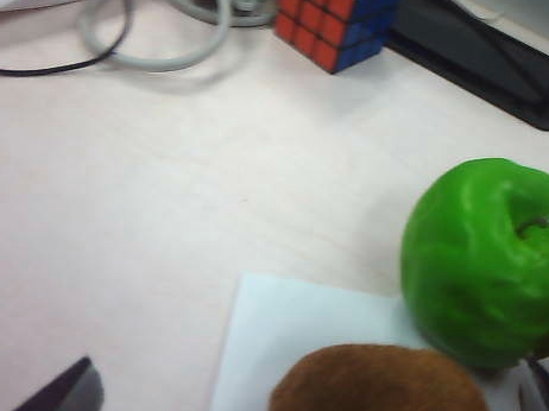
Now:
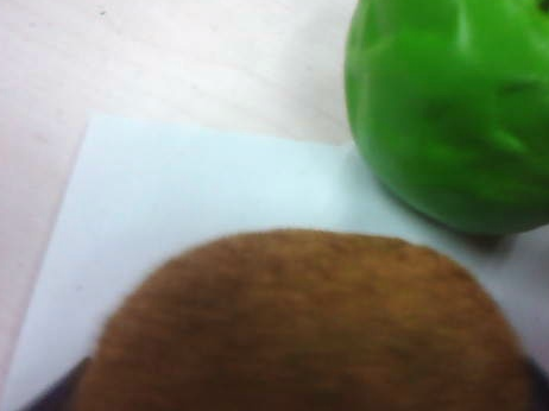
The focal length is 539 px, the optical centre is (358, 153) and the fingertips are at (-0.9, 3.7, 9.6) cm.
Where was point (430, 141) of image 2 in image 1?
[451, 308]
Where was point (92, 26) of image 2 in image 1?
[238, 209]
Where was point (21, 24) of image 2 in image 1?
[197, 207]
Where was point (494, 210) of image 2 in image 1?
[488, 353]
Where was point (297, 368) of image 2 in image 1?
out of view
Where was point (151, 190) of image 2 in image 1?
[278, 325]
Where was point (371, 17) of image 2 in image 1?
[420, 229]
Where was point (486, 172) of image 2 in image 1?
[483, 329]
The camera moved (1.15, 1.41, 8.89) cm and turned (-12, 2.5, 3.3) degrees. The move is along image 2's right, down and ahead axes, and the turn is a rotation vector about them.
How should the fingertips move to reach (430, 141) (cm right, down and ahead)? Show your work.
In image 1: (451, 308)
Lens distortion: small
Without the rotation = (451, 308) rotated by (12, -2.5, -3.3) degrees = (429, 186)
Shift in y = 186 - 141 = 45 px
Pixels from centre = 186 - 153 = 33 px
Depth = (focal length * move down - pixels from centre * move ahead) / shift = (539 * 1.41 - 33 * 8.89) / 45 = (759.99 - 293.37) / 45 = 466.62 / 45 = 10.4 cm
Right of the camera = (x - centre x) * depth / focal length = (430 - 358) * 10.4 / 539 = 1.4 cm
Down from the camera = (y - centre y) * depth / focal length = (141 - 153) * 10.4 / 539 = -0.2 cm
Offset = (right, down, depth) - fingertips = (1.4, -0.2, 10.4) - (-0.9, 3.7, 9.6) = (2.3, -3.9, 0.8) cm
Would closing now pinch that exact spot? no
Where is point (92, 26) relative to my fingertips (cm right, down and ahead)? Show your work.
In image 1: (238, 209)
Lens distortion: small
Without the rotation = (238, 209) rotated by (12, -2.5, -3.3) degrees = (213, 103)
Shift in x = 213 - 92 = 121 px
Pixels from centre = 213 - 358 = -145 px
Depth = (focal length * move right - pixels from centre * move ahead) / shift = (539 * 1.15 - (-145) * 8.89) / 121 = (619.85 - (-1289.05)) / 121 = 1908.9 / 121 = 15.8 cm
Right of the camera = (x - centre x) * depth / focal length = (92 - 358) * 15.8 / 539 = -7.8 cm
Down from the camera = (y - centre y) * depth / focal length = (26 - 153) * 15.8 / 539 = -3.7 cm
Offset = (right, down, depth) - fingertips = (-7.8, -3.7, 15.8) - (-0.9, 3.7, 9.6) = (-6.9, -7.4, 6.2) cm
Would closing now pinch that exact spot? no
